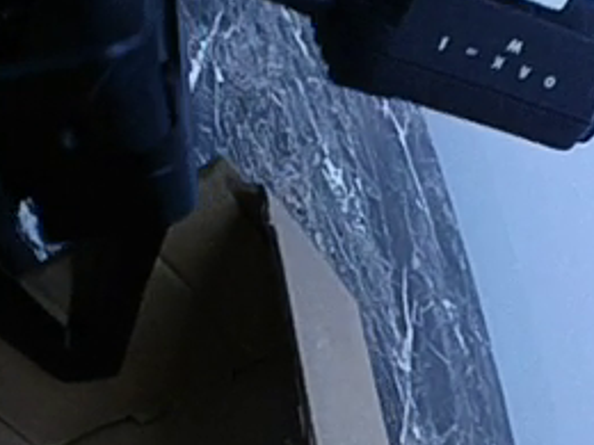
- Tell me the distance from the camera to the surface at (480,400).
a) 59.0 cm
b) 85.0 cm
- a
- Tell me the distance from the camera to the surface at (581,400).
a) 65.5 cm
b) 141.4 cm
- a
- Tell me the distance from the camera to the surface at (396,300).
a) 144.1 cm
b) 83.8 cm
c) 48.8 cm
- c
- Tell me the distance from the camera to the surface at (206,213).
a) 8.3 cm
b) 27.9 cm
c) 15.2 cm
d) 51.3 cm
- c
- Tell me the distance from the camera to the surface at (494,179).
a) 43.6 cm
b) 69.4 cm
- b
